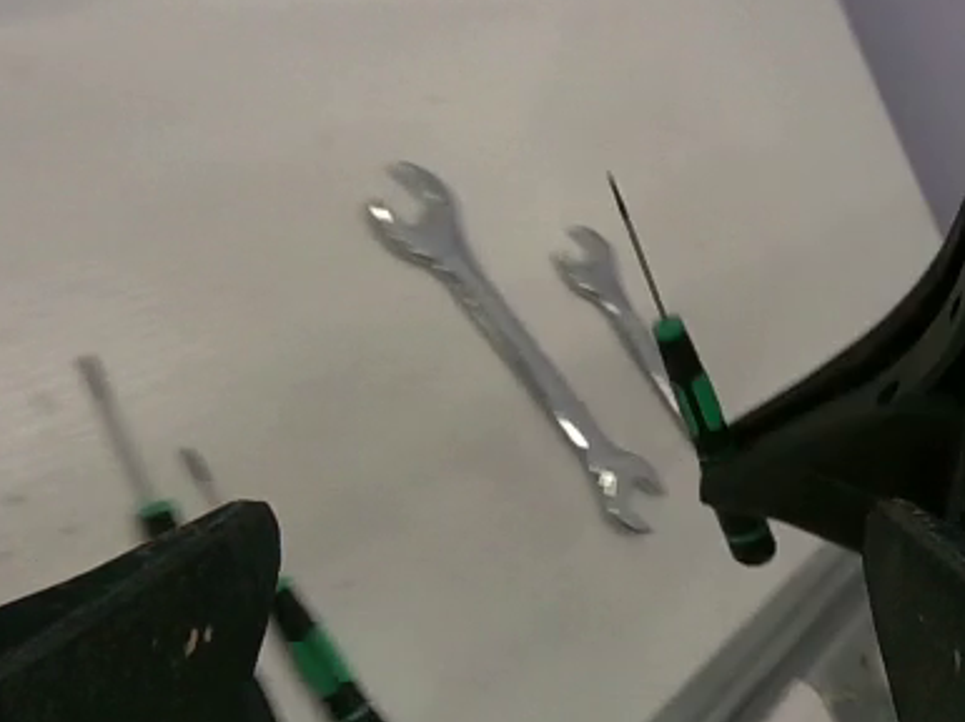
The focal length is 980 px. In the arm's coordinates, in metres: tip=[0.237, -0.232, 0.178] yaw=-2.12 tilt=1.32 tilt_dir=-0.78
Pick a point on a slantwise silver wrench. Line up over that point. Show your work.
Slantwise silver wrench: at (429, 239)
Where the gripper would land: (155, 638)
Error right in the picture ≈ 0.079 m
Error up in the picture ≈ 0.160 m
Picture right, in the arm's axes = (cos(yaw), sin(yaw)) = (cos(-2.12), sin(-2.12)) = (-0.522, -0.853)
Picture up, in the arm's axes = (-sin(yaw), cos(yaw)) = (0.853, -0.522)
Move = error right · picture right + error up · picture up = 0.079 · (-0.522, -0.853) + 0.160 · (0.853, -0.522) = (0.095, -0.151) m
New position = tip + move = (0.237, -0.232) + (0.095, -0.151) = (0.332, -0.383) m
Length of the move = √(0.095² + (-0.151)²) = 0.178 m
Already lined up (within 0.02 m)? 0.178 ≥ 0.02, so no
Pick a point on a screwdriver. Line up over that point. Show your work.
Screwdriver: at (753, 545)
Where the gripper would land: (155, 638)
Error right in the picture ≈ 0.164 m
Error up in the picture ≈ 0.037 m
Picture right, in the arm's axes = (cos(yaw), sin(yaw)) = (cos(-2.12), sin(-2.12)) = (-0.522, -0.853)
Picture up, in the arm's axes = (-sin(yaw), cos(yaw)) = (0.853, -0.522)
Move = error right · picture right + error up · picture up = 0.164 · (-0.522, -0.853) + 0.037 · (0.853, -0.522) = (-0.054, -0.159) m
New position = tip + move = (0.237, -0.232) + (-0.054, -0.159) = (0.183, -0.391) m
Length of the move = √((-0.054)² + (-0.159)²) = 0.168 m
Already lined up (within 0.02 m)? 0.168 ≥ 0.02, so no
